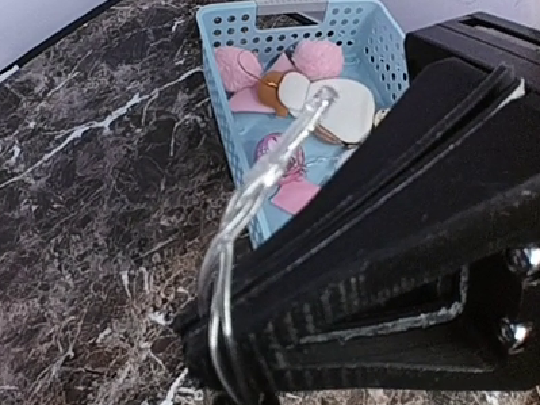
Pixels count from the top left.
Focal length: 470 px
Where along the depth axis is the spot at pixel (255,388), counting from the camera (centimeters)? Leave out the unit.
8.7

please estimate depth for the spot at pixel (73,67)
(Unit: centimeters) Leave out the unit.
48.0

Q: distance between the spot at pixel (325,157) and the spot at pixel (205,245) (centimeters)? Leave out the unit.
14.8

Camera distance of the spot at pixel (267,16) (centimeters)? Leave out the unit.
47.6

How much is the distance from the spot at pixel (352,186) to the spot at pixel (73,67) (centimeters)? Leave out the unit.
48.7

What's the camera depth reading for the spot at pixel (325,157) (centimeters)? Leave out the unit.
45.4

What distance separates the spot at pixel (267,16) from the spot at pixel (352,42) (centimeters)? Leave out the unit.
10.9

